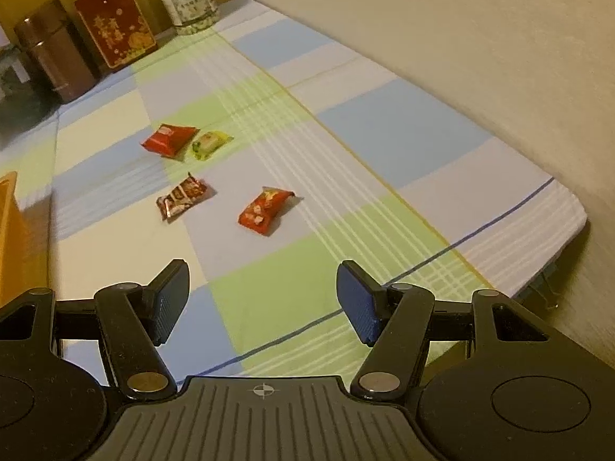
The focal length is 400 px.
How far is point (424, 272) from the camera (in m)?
0.27
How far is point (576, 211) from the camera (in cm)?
24.9
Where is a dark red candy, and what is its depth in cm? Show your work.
Location: (182, 197)
Edge pixels: (161, 214), (203, 181)
Span in pixels = sqrt((203 - 161)**2 + (214 - 181)**2) = 53 px
True span ~ 5.4 cm
Distance = focal length * true span / span in pixels = 400 * 5.4 / 53 = 40.8 cm
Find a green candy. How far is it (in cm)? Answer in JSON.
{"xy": [211, 142], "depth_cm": 44.4}
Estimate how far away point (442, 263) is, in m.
0.27
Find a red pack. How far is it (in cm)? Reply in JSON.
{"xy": [167, 139], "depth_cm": 45.1}
